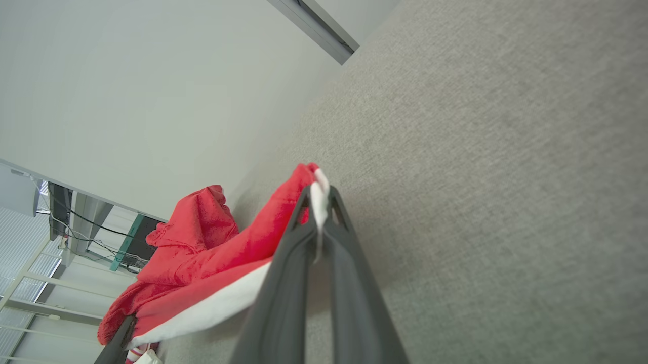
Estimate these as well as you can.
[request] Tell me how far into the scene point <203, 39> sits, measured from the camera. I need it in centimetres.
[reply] The depth is 58.9 cm.
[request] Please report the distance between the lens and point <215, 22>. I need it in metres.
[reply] Point <215, 22> sits about 0.566 m away.
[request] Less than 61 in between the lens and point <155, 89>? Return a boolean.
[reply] True
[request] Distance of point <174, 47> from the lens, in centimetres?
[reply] 59.6 cm from the camera.
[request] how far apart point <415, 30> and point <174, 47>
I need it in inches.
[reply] Just about 24.0 in.
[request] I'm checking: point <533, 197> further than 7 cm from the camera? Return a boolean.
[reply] True
